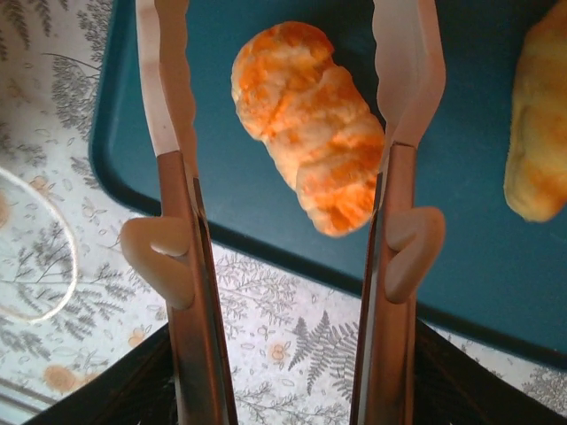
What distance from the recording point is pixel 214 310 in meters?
0.080

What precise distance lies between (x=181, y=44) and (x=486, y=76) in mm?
178

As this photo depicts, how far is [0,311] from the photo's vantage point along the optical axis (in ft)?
0.940

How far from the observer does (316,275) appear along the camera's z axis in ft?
0.772

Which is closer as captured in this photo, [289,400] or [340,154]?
[340,154]

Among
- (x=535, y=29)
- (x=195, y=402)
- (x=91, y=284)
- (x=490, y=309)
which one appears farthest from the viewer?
(x=91, y=284)

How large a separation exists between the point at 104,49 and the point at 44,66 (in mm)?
52

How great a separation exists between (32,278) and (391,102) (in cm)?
30.3

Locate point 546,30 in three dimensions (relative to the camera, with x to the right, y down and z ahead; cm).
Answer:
(12.4, -8.8, 16.2)

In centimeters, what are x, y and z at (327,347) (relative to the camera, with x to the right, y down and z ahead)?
(3.2, 10.0, 26.2)

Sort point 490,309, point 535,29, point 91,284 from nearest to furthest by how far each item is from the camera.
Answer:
point 535,29, point 490,309, point 91,284

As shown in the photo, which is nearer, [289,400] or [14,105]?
[14,105]

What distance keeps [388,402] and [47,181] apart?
27.1 cm

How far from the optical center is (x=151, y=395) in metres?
0.076

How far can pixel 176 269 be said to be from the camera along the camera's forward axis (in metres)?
0.076

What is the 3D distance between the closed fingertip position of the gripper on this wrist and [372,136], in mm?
116

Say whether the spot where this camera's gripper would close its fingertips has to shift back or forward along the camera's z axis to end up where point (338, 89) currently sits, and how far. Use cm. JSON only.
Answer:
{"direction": "forward", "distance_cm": 7.2}

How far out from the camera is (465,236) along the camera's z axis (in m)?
0.222

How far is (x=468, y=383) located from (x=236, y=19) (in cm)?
21.2

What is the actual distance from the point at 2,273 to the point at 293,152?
0.266 m

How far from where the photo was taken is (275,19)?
0.658 ft

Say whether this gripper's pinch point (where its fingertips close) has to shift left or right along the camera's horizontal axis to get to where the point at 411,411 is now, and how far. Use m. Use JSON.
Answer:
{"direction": "right", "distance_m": 0.025}

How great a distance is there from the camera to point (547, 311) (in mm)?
230

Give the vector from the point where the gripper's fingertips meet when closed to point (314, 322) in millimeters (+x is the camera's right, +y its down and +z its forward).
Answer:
(20, 48, 161)

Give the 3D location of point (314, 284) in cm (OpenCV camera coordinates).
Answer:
(2.2, 4.9, 24.8)

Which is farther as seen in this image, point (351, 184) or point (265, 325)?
point (265, 325)

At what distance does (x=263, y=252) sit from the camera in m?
0.238
